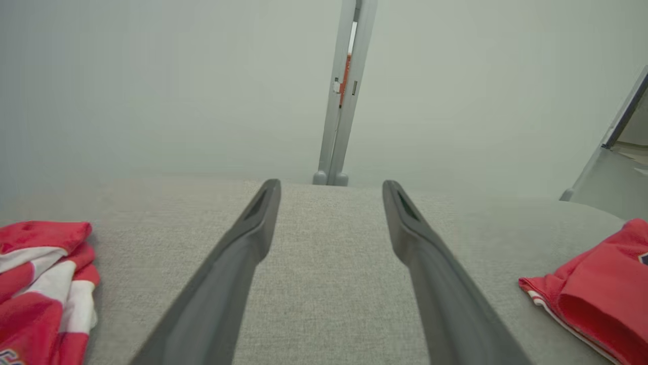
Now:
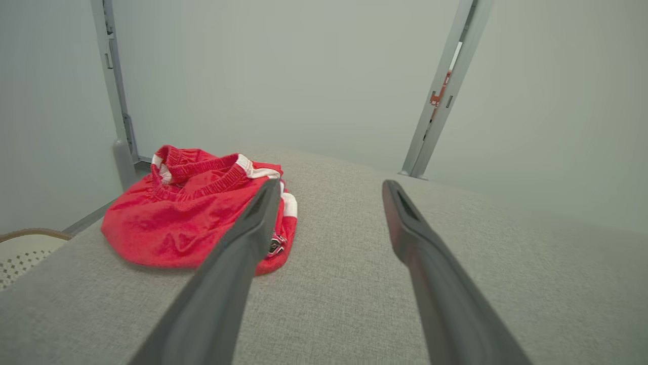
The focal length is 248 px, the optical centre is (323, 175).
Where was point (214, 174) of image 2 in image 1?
out of view
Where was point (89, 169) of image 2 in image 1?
out of view
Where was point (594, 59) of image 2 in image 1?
[488, 28]
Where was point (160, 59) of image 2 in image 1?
out of view
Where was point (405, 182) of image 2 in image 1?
[307, 198]
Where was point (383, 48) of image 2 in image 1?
[268, 30]
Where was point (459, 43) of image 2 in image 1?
[354, 24]
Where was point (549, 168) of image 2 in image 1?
[460, 144]
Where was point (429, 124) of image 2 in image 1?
[338, 115]
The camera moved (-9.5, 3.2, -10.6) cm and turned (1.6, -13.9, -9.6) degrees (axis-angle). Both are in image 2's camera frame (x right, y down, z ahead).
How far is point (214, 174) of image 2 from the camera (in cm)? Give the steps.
In image 1: out of view, so can't triangulate
Depth by eye ≈ 30.0 cm
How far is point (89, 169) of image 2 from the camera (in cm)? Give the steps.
In image 1: out of view, so can't triangulate
Depth by eye ≈ 59.1 cm
